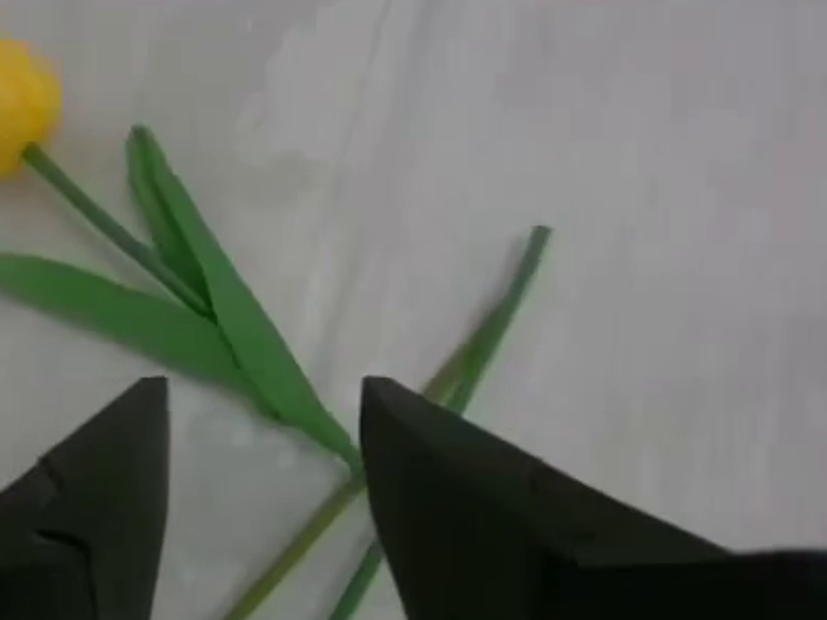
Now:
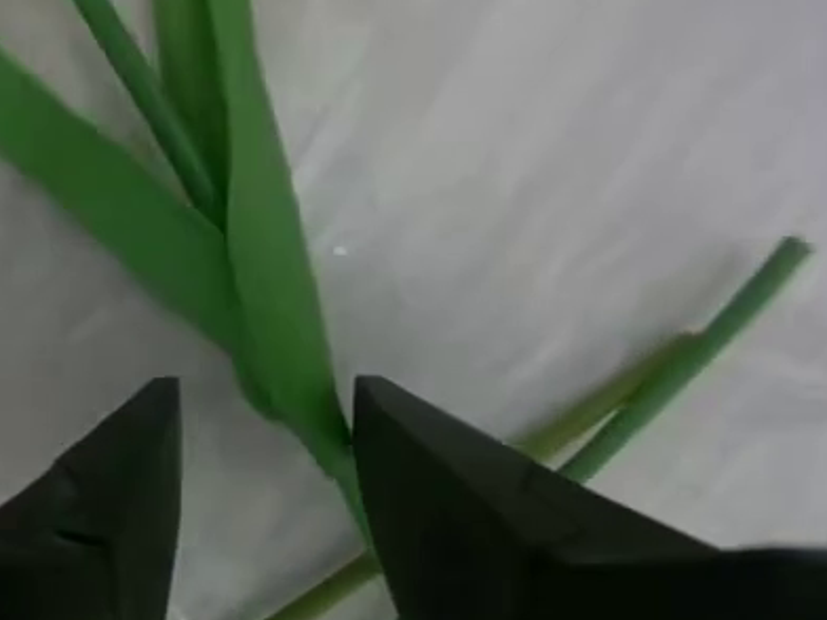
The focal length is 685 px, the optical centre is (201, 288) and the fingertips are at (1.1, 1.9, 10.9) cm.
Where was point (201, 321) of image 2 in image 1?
[224, 382]
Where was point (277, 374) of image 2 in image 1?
[277, 398]
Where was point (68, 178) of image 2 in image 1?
[111, 320]
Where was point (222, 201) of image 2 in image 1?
[210, 306]
